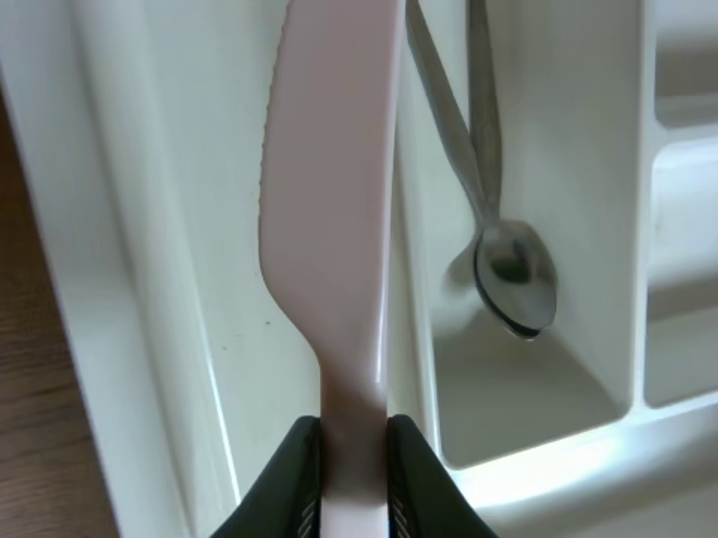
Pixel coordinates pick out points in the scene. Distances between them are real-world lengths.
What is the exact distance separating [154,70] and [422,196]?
0.103 meters

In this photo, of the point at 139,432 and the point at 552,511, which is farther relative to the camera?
the point at 552,511

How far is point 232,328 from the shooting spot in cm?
17.8

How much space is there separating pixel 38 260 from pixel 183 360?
5.7cm

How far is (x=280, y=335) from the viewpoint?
18.4 centimetres

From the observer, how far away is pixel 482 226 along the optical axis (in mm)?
199

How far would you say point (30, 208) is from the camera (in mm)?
153

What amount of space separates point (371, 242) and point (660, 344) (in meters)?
0.185

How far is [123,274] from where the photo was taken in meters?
0.164

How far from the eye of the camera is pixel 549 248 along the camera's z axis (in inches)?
7.77

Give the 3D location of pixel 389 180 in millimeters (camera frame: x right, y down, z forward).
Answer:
(5, -15, 83)

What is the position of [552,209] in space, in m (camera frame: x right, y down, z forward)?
(0.077, -0.023, 0.192)

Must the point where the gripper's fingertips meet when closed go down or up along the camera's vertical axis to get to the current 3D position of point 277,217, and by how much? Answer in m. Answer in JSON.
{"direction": "up", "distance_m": 0.043}

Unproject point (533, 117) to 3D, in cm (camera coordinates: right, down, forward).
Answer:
(6.8, -5.9, 18.9)

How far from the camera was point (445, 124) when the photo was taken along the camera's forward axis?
0.611 ft

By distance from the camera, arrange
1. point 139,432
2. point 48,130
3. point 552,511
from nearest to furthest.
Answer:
1. point 48,130
2. point 139,432
3. point 552,511

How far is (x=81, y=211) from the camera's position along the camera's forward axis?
0.515ft

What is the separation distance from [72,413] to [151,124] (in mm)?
103

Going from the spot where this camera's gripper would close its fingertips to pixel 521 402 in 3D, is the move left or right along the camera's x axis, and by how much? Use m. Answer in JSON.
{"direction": "right", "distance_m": 0.061}

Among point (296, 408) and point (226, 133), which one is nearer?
point (226, 133)

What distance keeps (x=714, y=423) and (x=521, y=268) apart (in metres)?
0.160

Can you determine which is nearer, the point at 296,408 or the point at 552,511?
the point at 296,408

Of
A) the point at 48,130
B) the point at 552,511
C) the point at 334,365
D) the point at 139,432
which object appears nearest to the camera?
the point at 334,365

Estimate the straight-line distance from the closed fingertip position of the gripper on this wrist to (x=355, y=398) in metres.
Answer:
0.013

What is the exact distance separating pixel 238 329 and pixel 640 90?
0.518 feet

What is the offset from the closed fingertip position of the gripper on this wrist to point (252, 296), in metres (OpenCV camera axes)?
(-0.038, -0.024, 0.083)

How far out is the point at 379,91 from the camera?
0.258 ft
